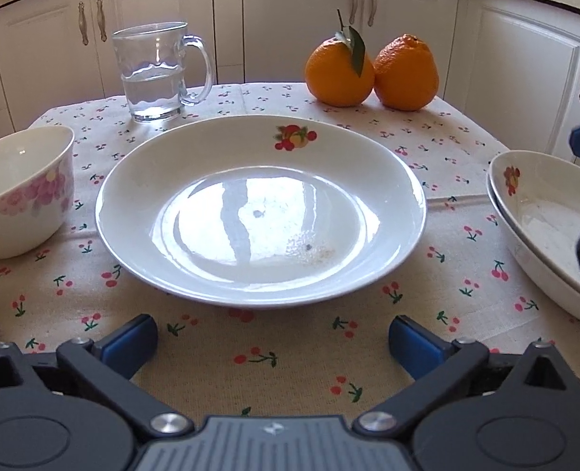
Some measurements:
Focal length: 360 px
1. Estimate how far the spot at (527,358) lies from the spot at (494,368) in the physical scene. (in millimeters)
10 mm
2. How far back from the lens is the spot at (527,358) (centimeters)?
7.5 cm
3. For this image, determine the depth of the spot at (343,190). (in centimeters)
23.6 cm
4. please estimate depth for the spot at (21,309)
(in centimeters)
14.6 cm
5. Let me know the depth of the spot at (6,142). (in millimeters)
195 mm
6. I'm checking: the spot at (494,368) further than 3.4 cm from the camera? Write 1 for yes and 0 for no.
1
